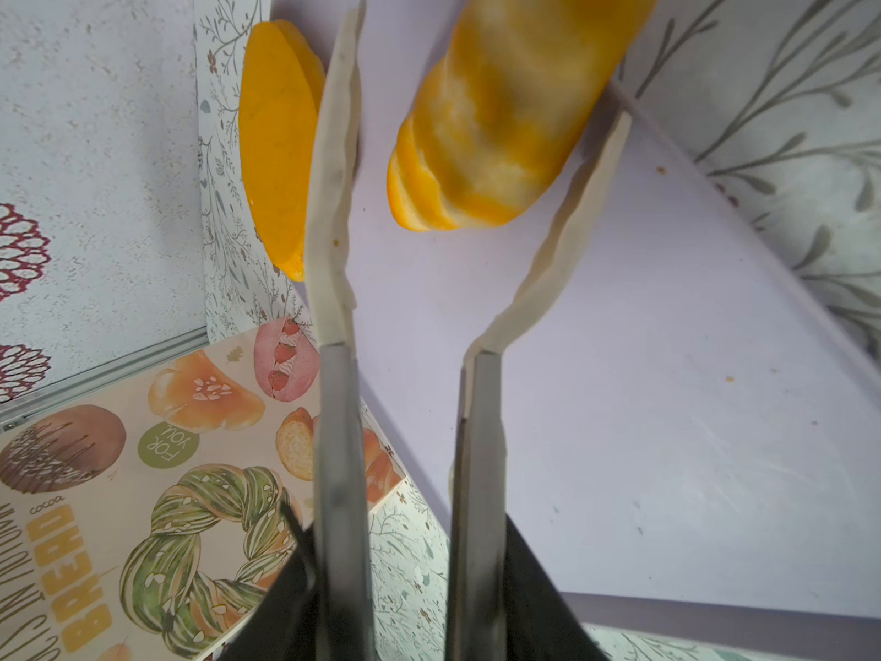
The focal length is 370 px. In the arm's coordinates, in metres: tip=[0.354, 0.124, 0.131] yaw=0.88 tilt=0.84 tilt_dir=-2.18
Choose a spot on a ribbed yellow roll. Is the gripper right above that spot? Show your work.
Ribbed yellow roll: pixel (504, 102)
Going straight down, the gripper lands at: (602, 353)
Error right in the image ≈ -0.030 m
Error up in the image ≈ 0.089 m
Image right, in the arm's axes = (cos(yaw), sin(yaw)) = (cos(0.88), sin(0.88)) = (0.637, 0.771)
Image up, in the arm's axes = (-sin(yaw), cos(yaw)) = (-0.771, 0.637)
Move = error right × image right + error up × image up = -0.030 × (0.637, 0.771) + 0.089 × (-0.771, 0.637) = (-0.088, 0.034) m
Goal = tip + move = (0.354, 0.124) + (-0.088, 0.034) = (0.266, 0.158) m
Distance to move = √((-0.088)² + 0.034²) = 0.094 m
Lined up (within 0.02 m)? 0.094 ≥ 0.02, so no
